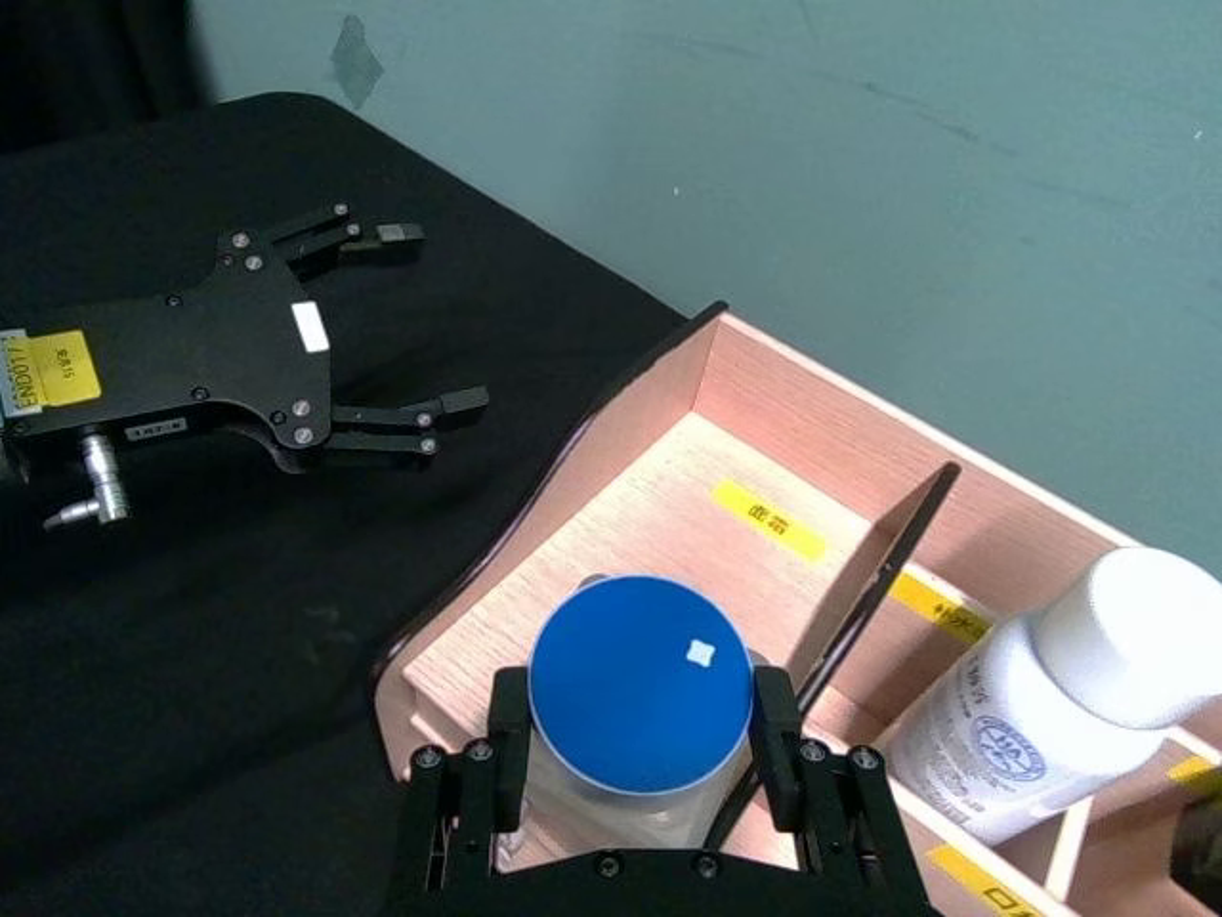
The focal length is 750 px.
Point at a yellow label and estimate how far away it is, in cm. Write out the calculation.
Location: (732, 495)
Edges: (716, 486), (821, 551)
Size in pixels = sqrt((821 - 716)**2 + (551 - 486)**2) = 123 px
True size ~ 4.9 cm
Distance = focal length * true size / size in pixels = 750 * 4.9 / 123 = 29.9 cm
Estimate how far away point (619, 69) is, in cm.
47.0
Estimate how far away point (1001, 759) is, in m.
0.190
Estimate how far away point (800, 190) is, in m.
0.434
